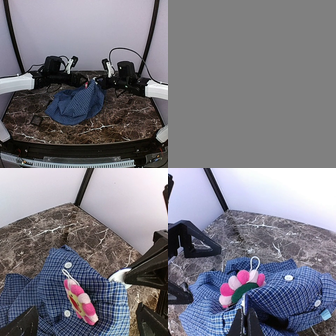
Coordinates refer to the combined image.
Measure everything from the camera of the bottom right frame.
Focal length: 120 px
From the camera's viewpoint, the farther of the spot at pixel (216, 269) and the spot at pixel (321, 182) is the spot at pixel (216, 269).
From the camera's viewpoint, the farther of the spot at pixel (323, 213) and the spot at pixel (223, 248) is the spot at pixel (223, 248).
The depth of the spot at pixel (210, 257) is fifty-two centimetres.
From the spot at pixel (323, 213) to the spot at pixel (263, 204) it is thirty-one centimetres.
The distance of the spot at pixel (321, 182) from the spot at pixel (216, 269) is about fifty-two centimetres.
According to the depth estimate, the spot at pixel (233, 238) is fifty-six centimetres from the camera.
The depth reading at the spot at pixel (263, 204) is fifty-nine centimetres.
